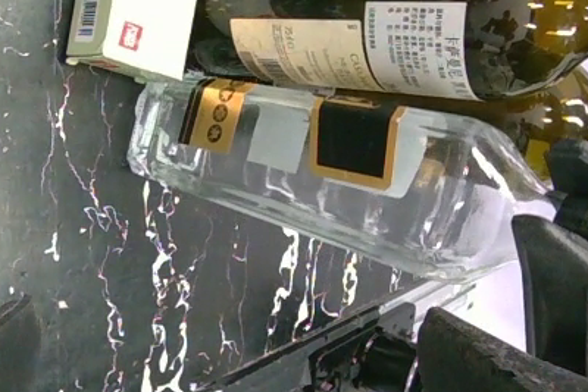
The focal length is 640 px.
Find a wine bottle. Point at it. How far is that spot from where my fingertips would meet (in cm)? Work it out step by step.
Where the fingertips would meet: at (223, 311), depth ≈ 14.9 cm
Wine bottle: at (403, 181), depth ≈ 25.9 cm
Forward = object depth − fingertip depth = 25.9 − 14.9 = 11.0 cm
Right of the fingertips ≈ 7.1 cm
Down from the fingertips ≈ -4.0 cm
Distance = √(forward² + right² + down²) = √(11.0² + 7.1² + (-4.0)²) = 13.7 cm
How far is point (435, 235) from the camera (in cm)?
25.3
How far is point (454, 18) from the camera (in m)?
0.25
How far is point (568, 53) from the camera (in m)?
0.25
